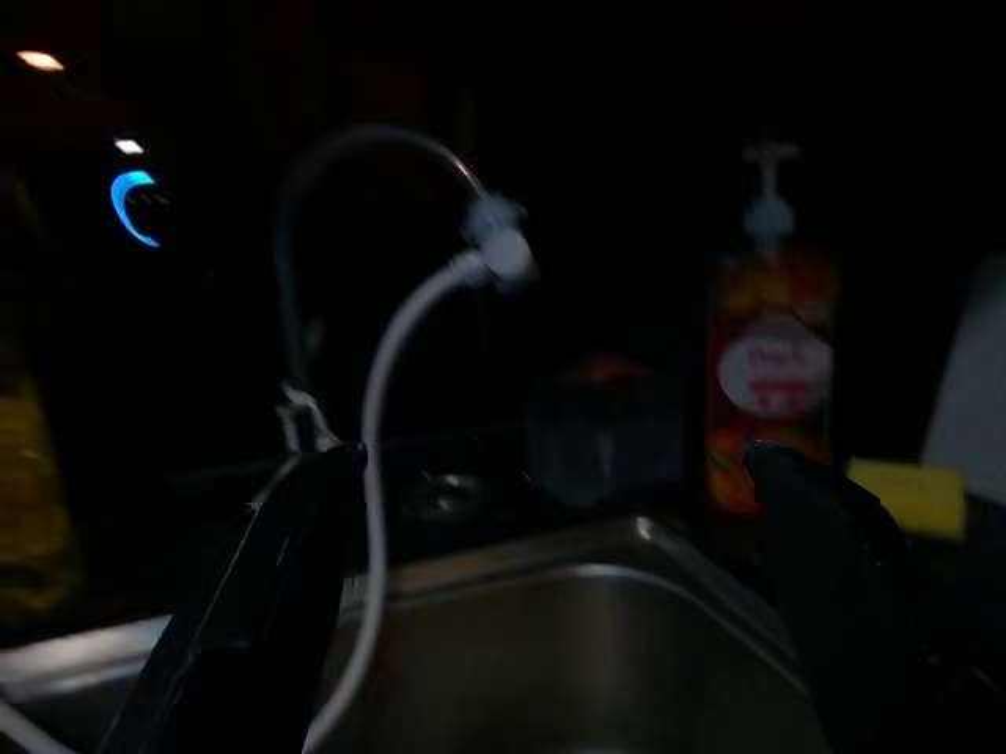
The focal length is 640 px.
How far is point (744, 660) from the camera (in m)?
0.39
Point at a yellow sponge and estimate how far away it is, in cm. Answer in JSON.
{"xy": [906, 490], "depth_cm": 43.8}
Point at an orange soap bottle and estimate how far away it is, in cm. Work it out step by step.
Position in the image: (772, 377)
Endpoints: (710, 327), (832, 332)
Span in pixels = √((832 - 710)² + (332 - 327)²) = 122 px
Physical span ≈ 8.1 cm
Distance from the camera = focal length · physical span / span in pixels = 640 · 8.1 / 122 = 42.5 cm
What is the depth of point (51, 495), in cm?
42.6
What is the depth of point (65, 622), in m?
0.42
